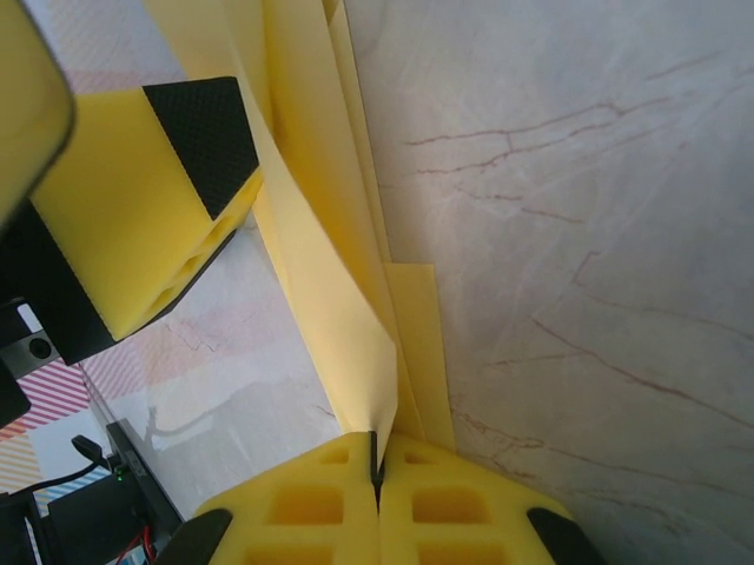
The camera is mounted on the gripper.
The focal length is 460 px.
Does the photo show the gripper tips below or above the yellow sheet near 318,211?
below
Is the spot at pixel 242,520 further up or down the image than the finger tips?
down
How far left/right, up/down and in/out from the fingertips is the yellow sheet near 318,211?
0.011 m to the left, 0.047 m up, 0.014 m forward
